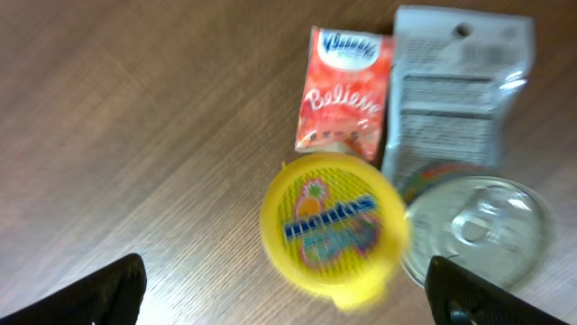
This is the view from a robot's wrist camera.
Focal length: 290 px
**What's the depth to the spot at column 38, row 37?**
approx. 8.7 inches

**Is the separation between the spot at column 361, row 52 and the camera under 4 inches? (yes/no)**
no

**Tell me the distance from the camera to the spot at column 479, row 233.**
approx. 6.2 inches

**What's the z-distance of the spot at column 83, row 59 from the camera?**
approx. 8.6 inches

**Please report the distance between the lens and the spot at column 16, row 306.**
approx. 8.8 inches

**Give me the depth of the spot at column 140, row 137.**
approx. 8.5 inches

